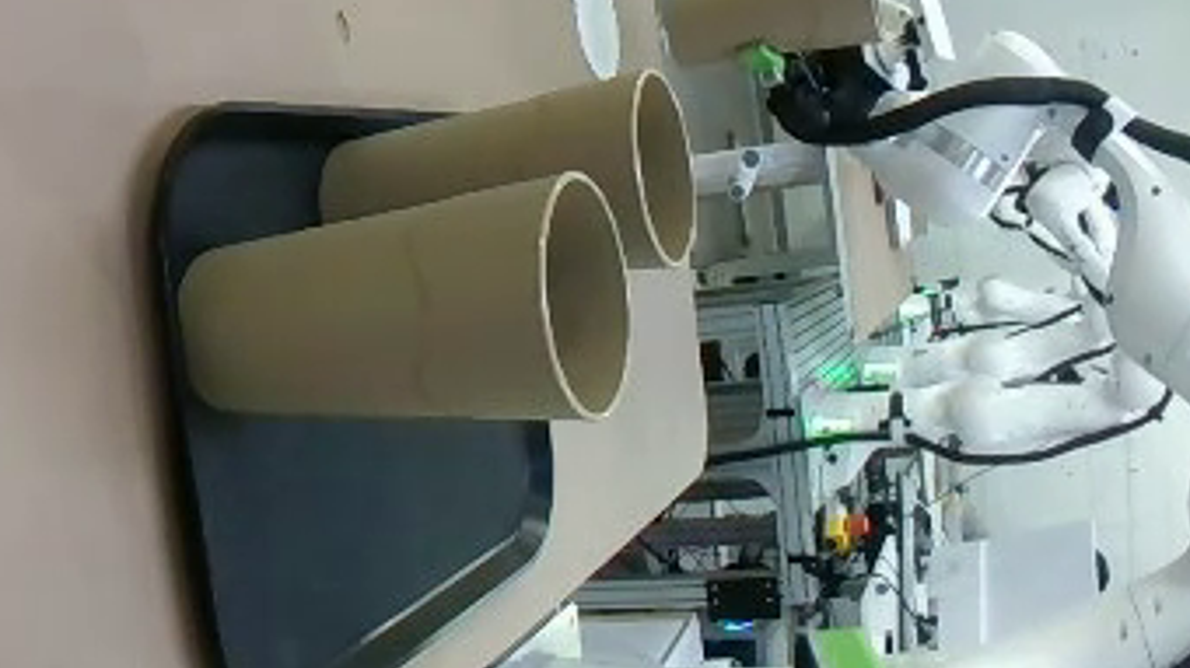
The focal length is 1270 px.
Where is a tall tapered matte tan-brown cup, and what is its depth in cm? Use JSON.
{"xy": [477, 306], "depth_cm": 41.0}
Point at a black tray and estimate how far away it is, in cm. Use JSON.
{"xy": [344, 533], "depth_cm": 57.0}
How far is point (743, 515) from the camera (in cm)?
255.6
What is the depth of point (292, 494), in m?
0.534
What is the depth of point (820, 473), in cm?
251.4
